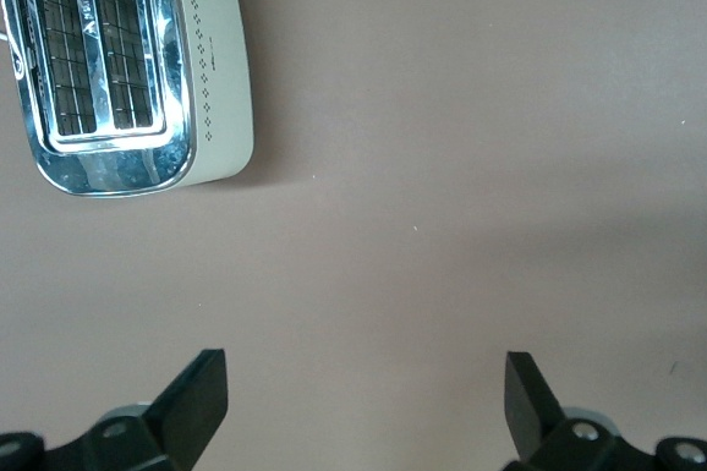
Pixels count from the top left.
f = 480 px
**I want to touch the toaster at x=124, y=21. How should I move, in my own frame? Use a full sentence.**
The three-part move needed to put the fingertips on the toaster at x=124, y=21 is 9.3 in left, 7.9 in up and 11.0 in forward.

